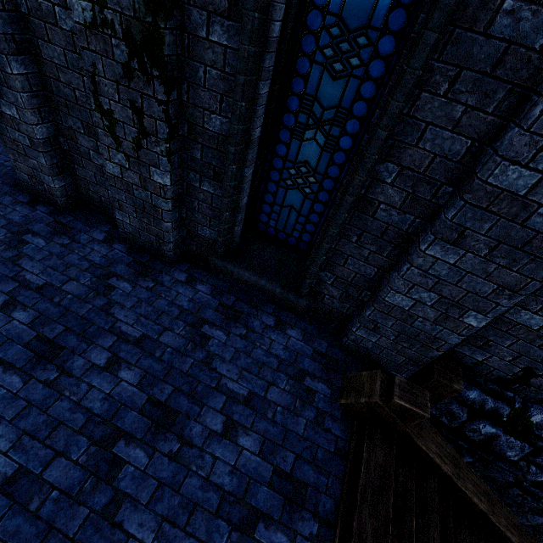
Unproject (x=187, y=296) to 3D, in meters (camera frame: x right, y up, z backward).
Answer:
(-1.22, -0.36, -3.92)

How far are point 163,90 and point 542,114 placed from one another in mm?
2999

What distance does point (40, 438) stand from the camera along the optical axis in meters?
2.50

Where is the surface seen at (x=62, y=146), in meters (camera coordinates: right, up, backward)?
(-3.08, 1.84, -4.00)

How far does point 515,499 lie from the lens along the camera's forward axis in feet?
13.1

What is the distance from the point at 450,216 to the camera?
7.63 ft

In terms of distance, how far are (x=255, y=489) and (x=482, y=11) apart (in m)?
4.16

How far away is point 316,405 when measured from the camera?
328cm

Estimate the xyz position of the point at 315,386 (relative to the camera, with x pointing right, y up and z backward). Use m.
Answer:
(0.55, -1.46, -3.44)

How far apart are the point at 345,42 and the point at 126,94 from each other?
7.14 feet

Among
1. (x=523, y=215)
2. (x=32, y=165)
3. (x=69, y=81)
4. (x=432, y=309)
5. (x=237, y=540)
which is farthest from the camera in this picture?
(x=32, y=165)

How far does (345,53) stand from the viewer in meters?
2.49

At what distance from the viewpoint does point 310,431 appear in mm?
3070

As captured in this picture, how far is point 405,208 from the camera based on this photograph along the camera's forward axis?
8.79 feet

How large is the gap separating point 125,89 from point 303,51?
70.6 inches

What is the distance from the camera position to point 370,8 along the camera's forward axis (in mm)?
2248

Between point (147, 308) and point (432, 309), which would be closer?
point (432, 309)

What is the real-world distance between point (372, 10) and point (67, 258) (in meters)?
4.55

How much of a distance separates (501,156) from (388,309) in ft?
5.85

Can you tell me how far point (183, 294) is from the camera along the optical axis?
392 centimetres

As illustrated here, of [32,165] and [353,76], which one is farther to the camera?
[32,165]

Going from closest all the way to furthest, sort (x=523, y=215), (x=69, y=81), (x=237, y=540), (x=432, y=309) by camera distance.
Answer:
1. (x=523, y=215)
2. (x=237, y=540)
3. (x=432, y=309)
4. (x=69, y=81)

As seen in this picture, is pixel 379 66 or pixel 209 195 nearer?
pixel 379 66
